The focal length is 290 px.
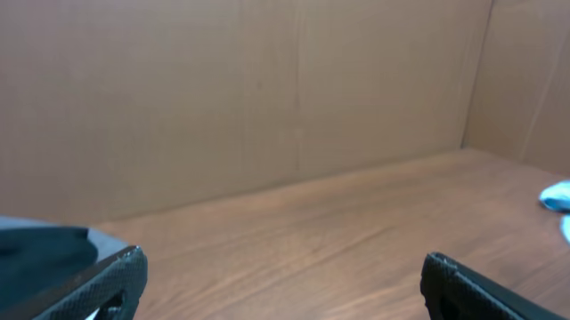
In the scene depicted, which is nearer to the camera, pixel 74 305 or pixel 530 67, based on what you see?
pixel 74 305

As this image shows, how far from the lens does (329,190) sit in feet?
2.362

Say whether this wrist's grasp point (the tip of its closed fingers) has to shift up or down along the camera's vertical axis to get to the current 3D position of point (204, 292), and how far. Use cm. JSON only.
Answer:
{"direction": "down", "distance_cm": 16.0}

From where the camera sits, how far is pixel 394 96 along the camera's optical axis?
0.827 m

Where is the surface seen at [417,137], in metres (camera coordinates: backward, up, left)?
(-0.927, 0.075, -0.421)

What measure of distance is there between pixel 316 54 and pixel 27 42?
53.0 cm

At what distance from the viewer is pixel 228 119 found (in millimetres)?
634

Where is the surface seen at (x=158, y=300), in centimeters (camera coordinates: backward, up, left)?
(-40.9, -19.9, 18.2)

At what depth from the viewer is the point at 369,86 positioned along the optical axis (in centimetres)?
77.6

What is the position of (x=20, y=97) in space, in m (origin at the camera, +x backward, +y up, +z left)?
(-0.465, 0.103, 0.432)

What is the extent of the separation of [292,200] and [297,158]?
126mm

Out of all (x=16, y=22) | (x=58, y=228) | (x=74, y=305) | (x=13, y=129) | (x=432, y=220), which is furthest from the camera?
(x=432, y=220)

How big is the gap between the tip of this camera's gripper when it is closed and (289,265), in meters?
0.406

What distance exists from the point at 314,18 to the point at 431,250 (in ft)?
1.740

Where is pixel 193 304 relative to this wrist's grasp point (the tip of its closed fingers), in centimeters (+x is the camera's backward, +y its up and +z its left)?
(-30.7, -16.8, 12.8)

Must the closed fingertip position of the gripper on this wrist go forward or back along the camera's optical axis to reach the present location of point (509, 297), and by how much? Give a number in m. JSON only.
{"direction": "back", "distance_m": 0.031}

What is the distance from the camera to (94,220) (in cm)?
58.4

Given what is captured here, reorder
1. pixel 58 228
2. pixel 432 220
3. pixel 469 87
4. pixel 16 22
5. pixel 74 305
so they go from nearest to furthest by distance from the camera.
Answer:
pixel 74 305
pixel 58 228
pixel 16 22
pixel 432 220
pixel 469 87

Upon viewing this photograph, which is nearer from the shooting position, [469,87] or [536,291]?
[536,291]

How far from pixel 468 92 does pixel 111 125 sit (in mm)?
1042

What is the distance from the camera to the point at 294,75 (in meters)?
0.668

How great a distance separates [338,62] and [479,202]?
467 millimetres

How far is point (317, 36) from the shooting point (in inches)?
25.99

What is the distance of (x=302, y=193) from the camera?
2.330 feet

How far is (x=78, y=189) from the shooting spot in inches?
21.70

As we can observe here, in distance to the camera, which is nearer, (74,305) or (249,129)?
(74,305)

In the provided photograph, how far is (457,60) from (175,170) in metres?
0.879
